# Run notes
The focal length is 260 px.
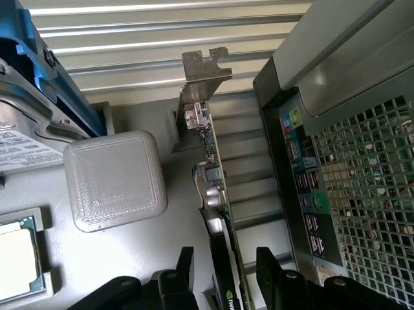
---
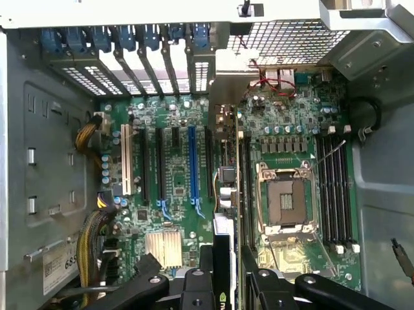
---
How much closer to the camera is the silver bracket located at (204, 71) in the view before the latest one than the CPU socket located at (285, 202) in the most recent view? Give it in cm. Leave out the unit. 22.3
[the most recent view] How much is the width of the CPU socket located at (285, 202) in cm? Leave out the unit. 7.6
